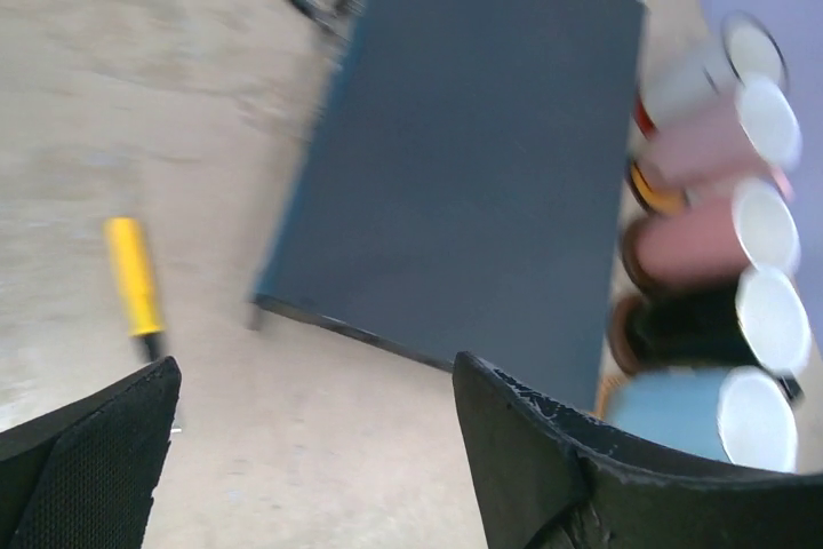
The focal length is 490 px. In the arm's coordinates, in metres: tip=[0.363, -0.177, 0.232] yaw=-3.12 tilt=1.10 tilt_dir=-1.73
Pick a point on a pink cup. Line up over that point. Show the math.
Pink cup: at (686, 251)
Where the gripper would land: (228, 383)
Gap right in the picture ≈ 0.394 m
Gap up in the picture ≈ 0.123 m
Picture right, in the arm's axes = (cos(yaw), sin(yaw)) = (cos(-3.12), sin(-3.12)) = (-1.000, -0.022)
Picture up, in the arm's axes = (-sin(yaw), cos(yaw)) = (0.022, -1.000)
Move = gap right * picture right + gap up * picture up = 0.394 * (-1.000, -0.022) + 0.123 * (0.022, -1.000) = (-0.391, -0.132) m
Target = tip + move = (0.363, -0.177) + (-0.391, -0.132) = (-0.028, -0.309) m
Length of the move = sqrt((-0.391)^2 + (-0.132)^2) = 0.413 m
Lined up before the move (within 0.02 m)? 0.413 >= 0.02, so no
